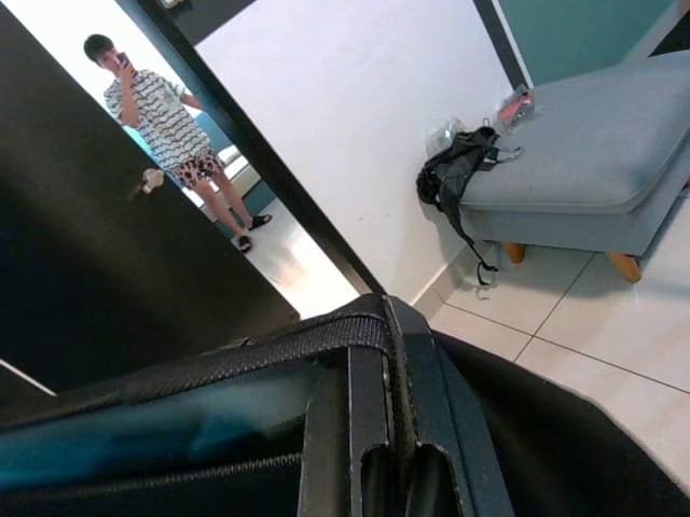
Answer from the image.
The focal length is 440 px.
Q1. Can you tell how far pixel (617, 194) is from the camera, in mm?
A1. 847 millimetres

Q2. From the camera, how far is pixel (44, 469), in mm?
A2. 119 millimetres

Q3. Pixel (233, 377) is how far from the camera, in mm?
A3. 91 millimetres

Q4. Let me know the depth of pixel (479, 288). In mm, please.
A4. 1337 millimetres

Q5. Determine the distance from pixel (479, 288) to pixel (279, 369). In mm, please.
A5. 1323 millimetres

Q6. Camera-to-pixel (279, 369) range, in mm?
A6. 88 millimetres

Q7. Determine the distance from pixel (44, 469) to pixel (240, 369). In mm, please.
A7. 75 millimetres

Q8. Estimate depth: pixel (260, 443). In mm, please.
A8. 103 millimetres

